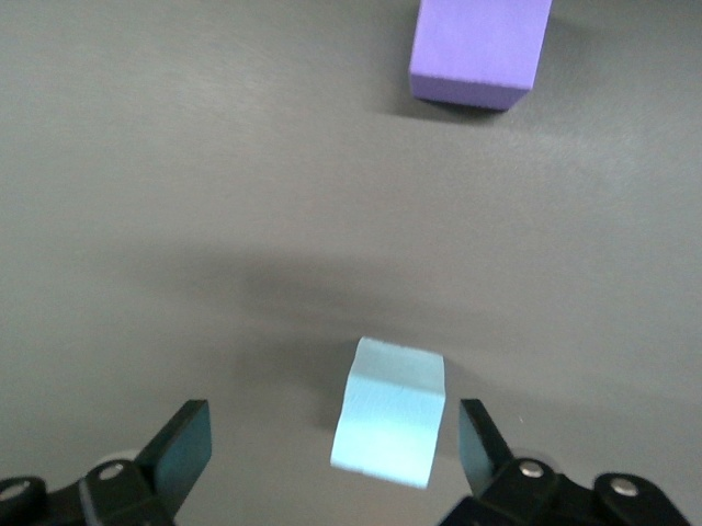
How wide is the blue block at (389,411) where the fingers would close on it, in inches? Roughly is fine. 2 inches
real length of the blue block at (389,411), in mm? 86 millimeters
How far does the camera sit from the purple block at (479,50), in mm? 212 millimeters
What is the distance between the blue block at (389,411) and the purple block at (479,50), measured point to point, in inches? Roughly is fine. 8 inches
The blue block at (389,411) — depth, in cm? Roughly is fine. 23 centimeters
